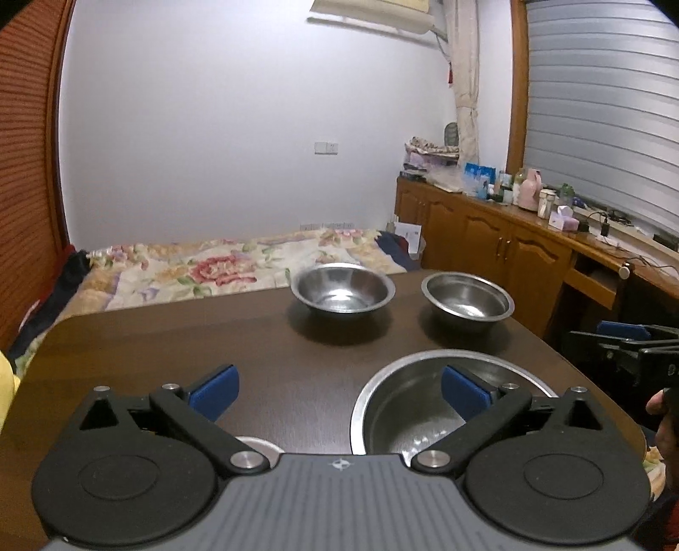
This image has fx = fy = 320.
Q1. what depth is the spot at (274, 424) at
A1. Estimated at 9.5 inches.

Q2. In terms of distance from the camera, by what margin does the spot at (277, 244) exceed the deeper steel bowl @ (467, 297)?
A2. 36.1 inches behind.

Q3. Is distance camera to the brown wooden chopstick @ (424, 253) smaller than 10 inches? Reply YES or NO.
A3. I don't see any brown wooden chopstick in this image.

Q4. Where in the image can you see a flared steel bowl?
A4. (343, 288)

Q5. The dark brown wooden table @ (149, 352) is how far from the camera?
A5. I'd say 11.7 inches.

